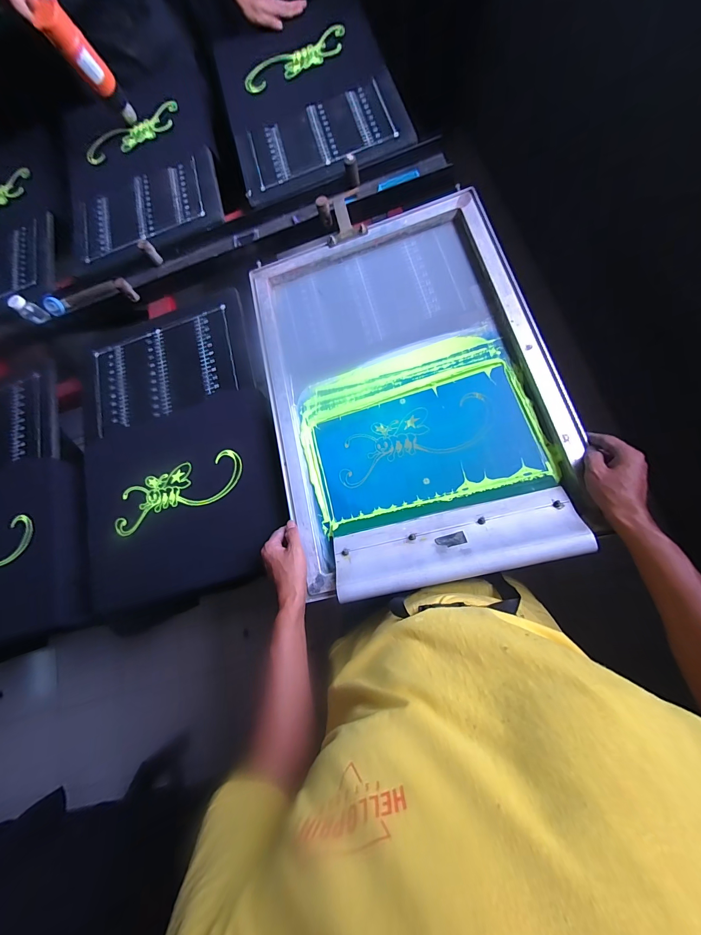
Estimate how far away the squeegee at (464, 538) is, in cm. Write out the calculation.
Edges: (336, 573), (583, 519)
Actual span ≈ 36.5 cm
Apparent span = √((583 − 336)² + (573 − 519)²) = 253 px
Focal length ≈ 340 px
Distance = focal length × actual span / apparent span = 340 × 36.5 / 253 = 49.1 cm
